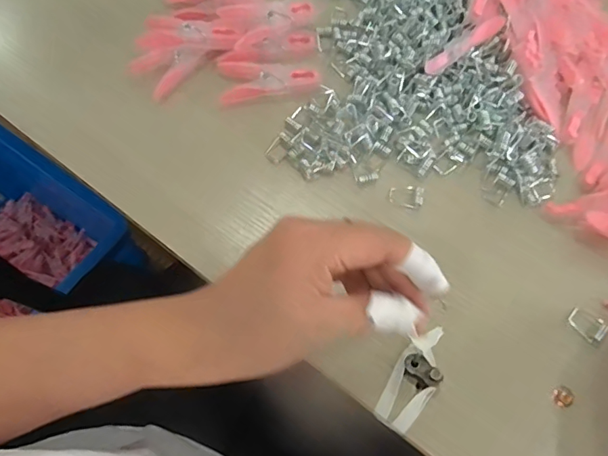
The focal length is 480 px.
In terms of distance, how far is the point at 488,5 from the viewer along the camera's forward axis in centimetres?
36.9

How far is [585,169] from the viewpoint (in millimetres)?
349

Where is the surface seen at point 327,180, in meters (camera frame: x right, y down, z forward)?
(0.017, -0.034, 0.343)

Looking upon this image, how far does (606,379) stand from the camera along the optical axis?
0.292m

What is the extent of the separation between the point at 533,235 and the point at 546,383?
0.324 ft

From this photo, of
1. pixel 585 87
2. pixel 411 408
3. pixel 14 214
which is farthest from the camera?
pixel 14 214

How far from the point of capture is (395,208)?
1.119 feet

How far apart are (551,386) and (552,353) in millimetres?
21

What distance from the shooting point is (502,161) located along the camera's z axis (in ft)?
1.135

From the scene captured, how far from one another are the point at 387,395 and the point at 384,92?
216 mm

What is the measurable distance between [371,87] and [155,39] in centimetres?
16.6

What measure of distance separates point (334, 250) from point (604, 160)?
0.809 ft

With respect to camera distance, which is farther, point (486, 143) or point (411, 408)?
point (486, 143)

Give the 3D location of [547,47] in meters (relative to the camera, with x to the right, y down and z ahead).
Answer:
(0.185, -0.137, 0.367)

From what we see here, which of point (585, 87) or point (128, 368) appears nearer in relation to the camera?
point (128, 368)

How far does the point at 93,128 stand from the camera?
395 millimetres

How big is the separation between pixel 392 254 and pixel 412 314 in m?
0.034

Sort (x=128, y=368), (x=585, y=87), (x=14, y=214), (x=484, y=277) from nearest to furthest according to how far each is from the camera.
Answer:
(x=128, y=368), (x=484, y=277), (x=585, y=87), (x=14, y=214)

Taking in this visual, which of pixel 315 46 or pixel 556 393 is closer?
pixel 556 393

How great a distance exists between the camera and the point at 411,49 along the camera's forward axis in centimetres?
37.1

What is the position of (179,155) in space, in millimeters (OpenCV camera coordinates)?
(-111, -65, 433)

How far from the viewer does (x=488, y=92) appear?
14.19 inches

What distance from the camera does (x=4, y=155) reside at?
97.0 centimetres
